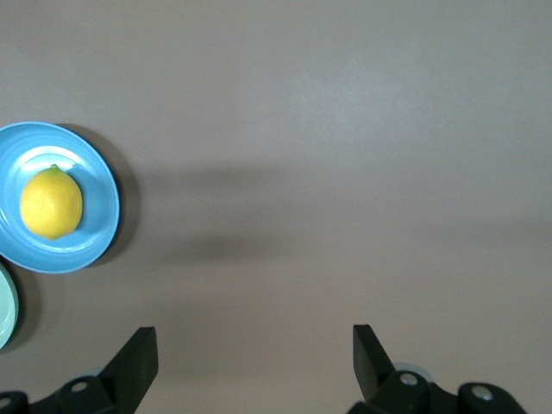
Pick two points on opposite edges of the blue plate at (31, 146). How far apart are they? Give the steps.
Actual size ~ 19.2 cm
Edges: (59, 127), (59, 272)
Size in the image = 272 - 127 = 145 px
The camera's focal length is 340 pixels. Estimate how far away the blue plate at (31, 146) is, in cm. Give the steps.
Distance = focal length * actual size / size in the image = 340 * 19.2 / 145 = 45.0 cm
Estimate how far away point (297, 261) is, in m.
0.455
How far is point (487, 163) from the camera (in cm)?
41.9
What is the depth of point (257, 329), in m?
0.478
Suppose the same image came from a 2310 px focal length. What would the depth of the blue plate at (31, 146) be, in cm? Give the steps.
Distance = focal length * actual size / size in the image = 2310 * 19.2 / 145 = 305.9 cm
